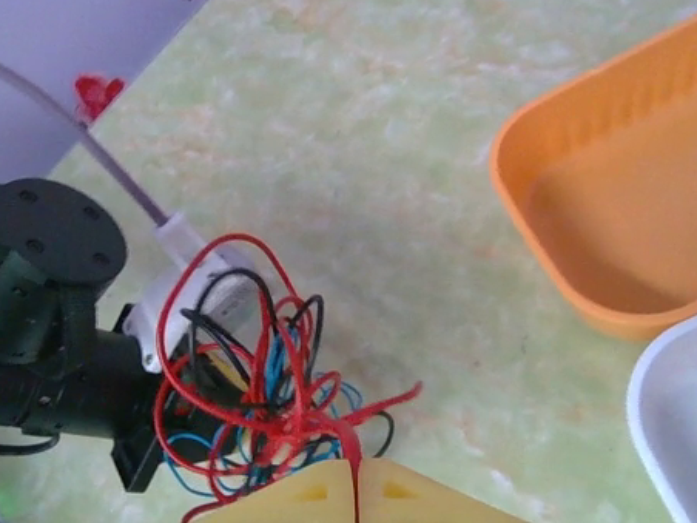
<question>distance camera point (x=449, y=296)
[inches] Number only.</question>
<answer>16.3</answer>
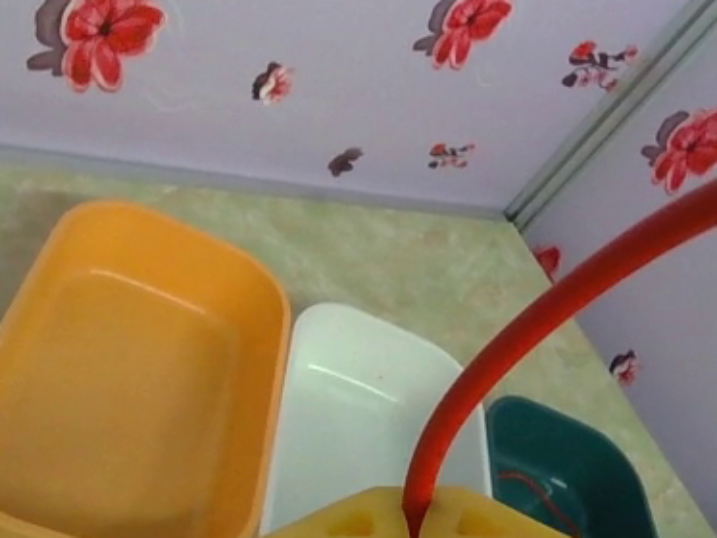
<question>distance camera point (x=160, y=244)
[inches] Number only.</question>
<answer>21.5</answer>
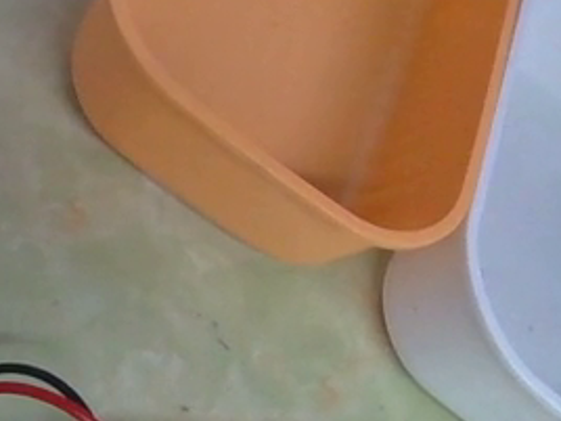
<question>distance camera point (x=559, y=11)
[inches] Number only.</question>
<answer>18.0</answer>
